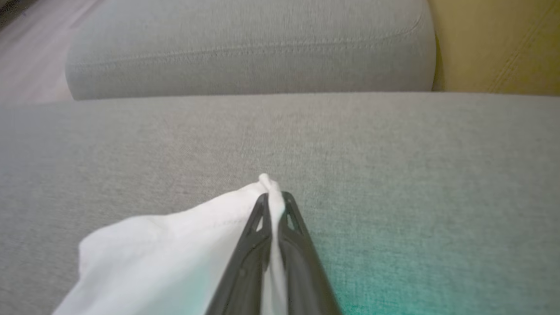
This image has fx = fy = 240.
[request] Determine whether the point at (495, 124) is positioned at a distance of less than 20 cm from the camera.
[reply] Yes.
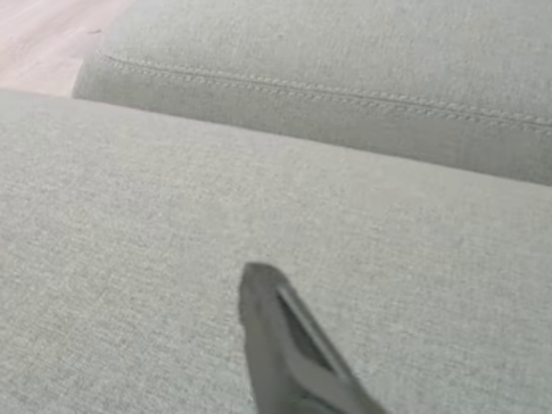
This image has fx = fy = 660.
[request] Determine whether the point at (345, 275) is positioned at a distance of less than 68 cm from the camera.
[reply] Yes.
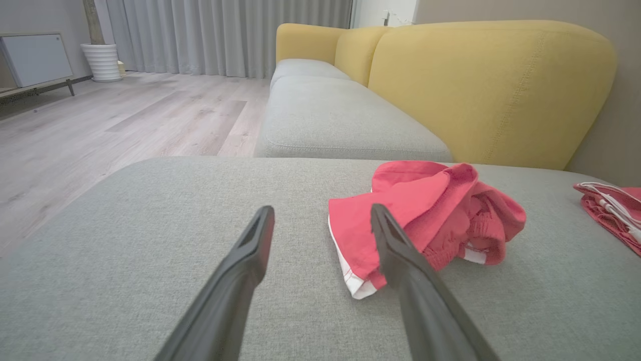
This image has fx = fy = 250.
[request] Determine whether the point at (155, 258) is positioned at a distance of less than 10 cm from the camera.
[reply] No.
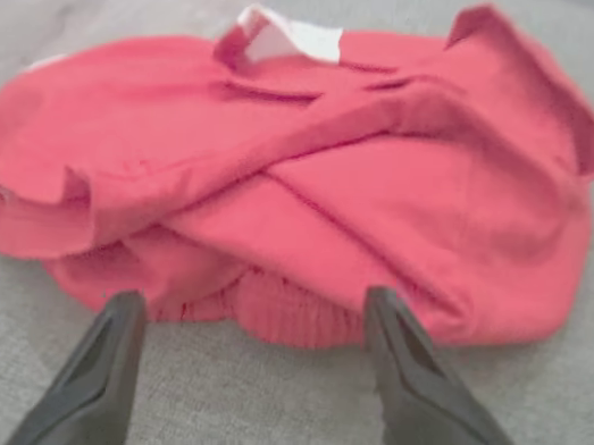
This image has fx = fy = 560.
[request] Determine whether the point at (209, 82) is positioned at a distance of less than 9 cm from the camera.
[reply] No.
